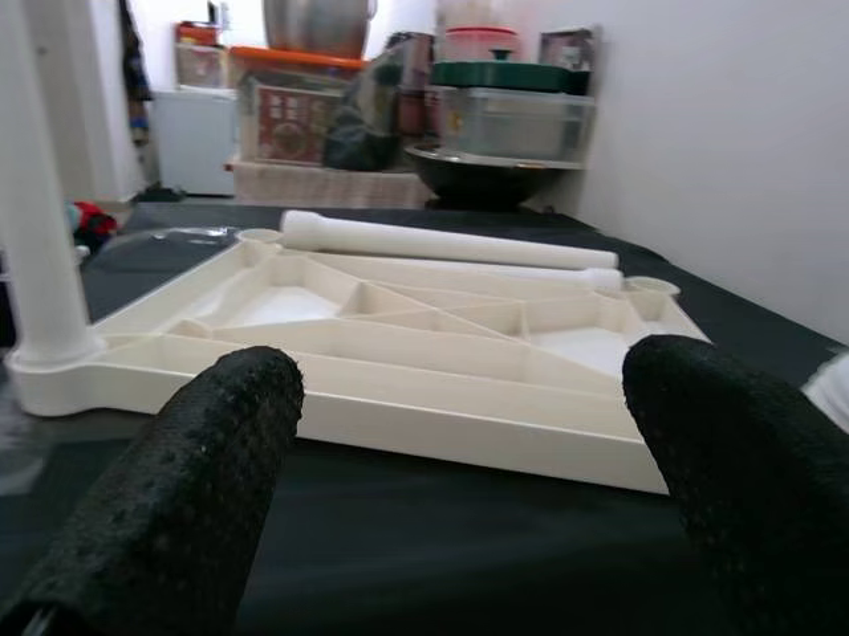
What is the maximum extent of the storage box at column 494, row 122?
30.7 centimetres.
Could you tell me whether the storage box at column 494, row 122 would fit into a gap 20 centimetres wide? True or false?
True.
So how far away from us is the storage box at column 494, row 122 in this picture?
101.7 centimetres.
